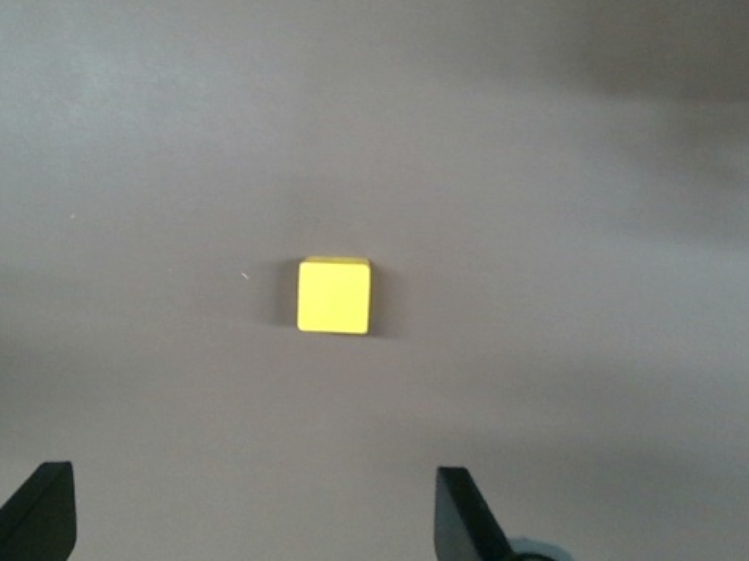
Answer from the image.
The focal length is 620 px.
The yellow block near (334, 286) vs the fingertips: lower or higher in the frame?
Higher.
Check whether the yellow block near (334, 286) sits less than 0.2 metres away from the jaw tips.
No.
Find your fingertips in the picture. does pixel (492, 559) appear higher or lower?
Lower.
